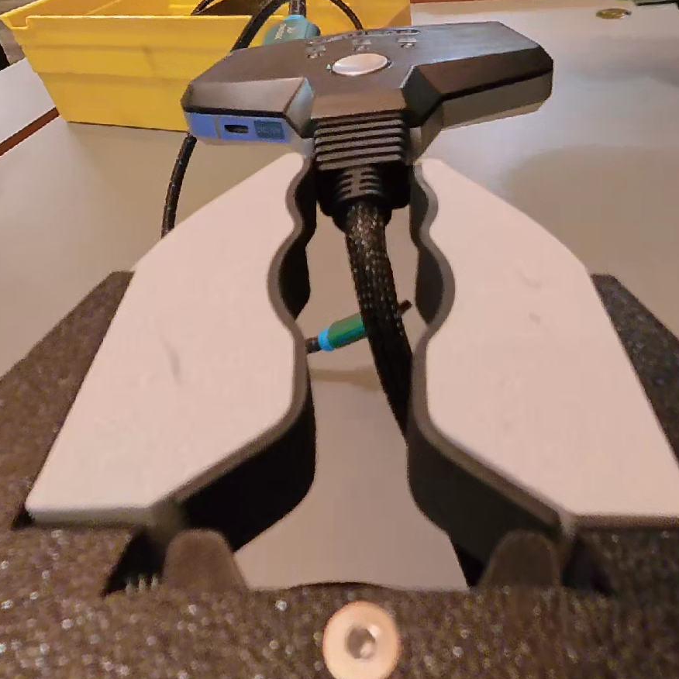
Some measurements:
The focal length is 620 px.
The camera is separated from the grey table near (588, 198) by 0.37 metres.
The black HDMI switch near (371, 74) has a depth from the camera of 0.15 metres.
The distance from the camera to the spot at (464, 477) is 0.07 metres.
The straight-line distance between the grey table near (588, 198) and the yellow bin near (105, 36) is 0.38 metres.
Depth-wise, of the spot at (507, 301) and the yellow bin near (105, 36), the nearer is the spot at (507, 301).
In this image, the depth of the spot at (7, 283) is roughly 0.39 metres.
